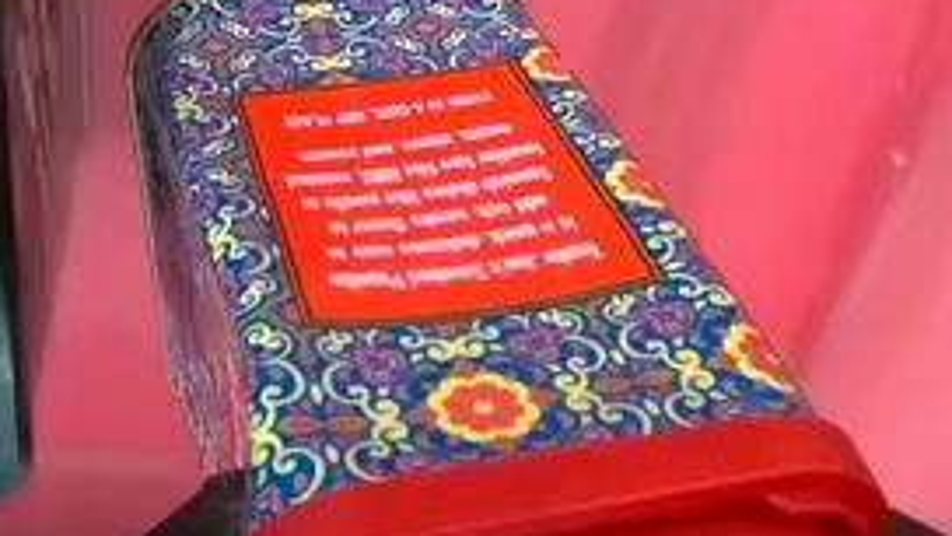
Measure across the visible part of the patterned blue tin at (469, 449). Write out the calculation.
Physical size ≈ 3.9 cm
Edges: (250, 478), (802, 407)
Apparent size = sqrt((802 - 250)^2 + (478 - 407)^2) = 557 px
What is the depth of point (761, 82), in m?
0.19
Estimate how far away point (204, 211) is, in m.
0.10
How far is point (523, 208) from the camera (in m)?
0.10
